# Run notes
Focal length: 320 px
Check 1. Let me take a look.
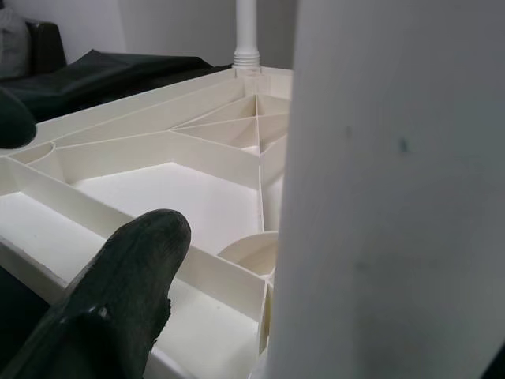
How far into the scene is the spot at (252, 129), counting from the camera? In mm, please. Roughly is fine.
325 mm
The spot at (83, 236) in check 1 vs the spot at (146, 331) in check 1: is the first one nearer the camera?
No
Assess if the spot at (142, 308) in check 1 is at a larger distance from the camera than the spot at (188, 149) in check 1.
No
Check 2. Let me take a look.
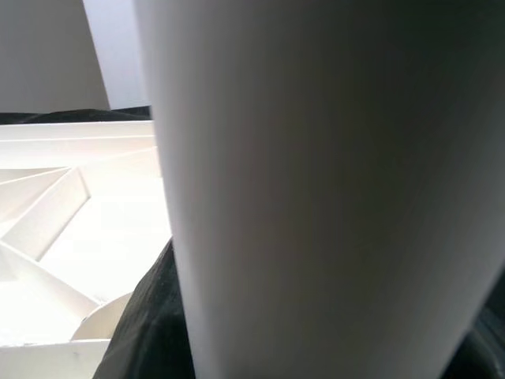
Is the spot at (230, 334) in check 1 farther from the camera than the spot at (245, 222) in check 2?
Yes
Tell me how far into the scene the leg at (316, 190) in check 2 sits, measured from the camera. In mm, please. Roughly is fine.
60 mm
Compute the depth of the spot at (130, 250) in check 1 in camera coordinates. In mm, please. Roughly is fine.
68 mm
